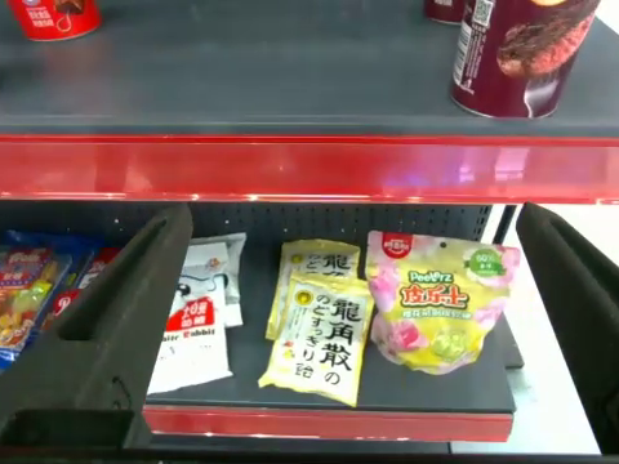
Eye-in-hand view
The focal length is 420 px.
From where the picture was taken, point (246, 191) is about 257 mm away.
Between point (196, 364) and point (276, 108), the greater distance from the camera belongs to point (196, 364).
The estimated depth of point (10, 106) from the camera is 288 mm.
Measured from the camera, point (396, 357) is 593 mm away.
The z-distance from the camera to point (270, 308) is 672 mm.
